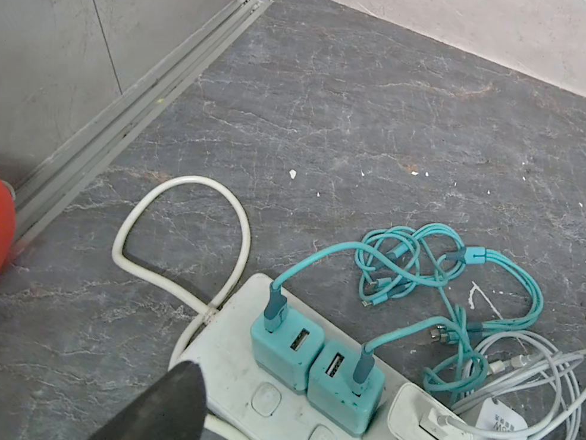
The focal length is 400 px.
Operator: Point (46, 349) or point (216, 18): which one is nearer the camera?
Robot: Point (46, 349).
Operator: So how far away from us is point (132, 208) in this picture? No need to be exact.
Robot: 15 inches.
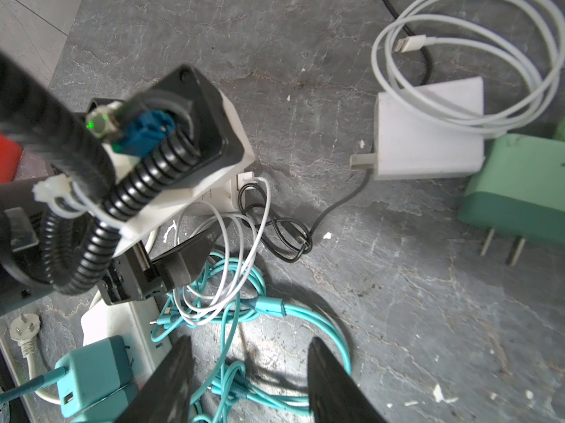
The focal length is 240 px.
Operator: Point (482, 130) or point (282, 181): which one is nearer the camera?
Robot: Point (482, 130).
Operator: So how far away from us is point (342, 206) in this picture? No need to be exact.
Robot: 7 inches.
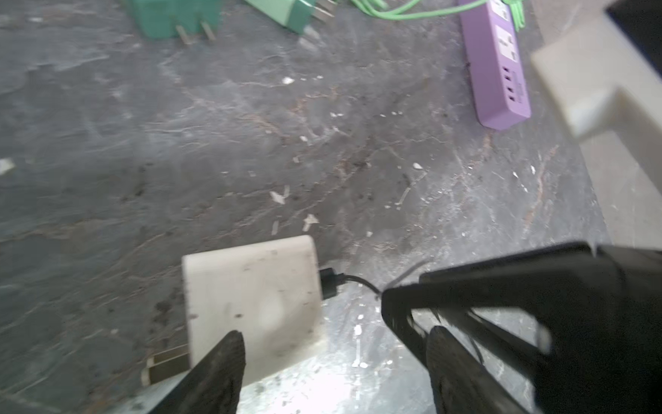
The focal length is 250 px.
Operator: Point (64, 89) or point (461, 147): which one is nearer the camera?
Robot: Point (64, 89).
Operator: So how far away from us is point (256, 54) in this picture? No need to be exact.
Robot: 6 inches.
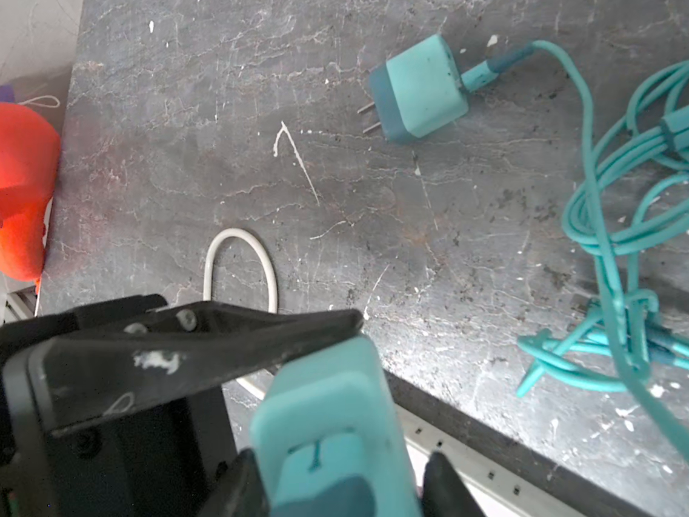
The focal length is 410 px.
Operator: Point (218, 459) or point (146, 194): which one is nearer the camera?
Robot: Point (218, 459).
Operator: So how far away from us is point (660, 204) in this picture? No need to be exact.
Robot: 7 inches.
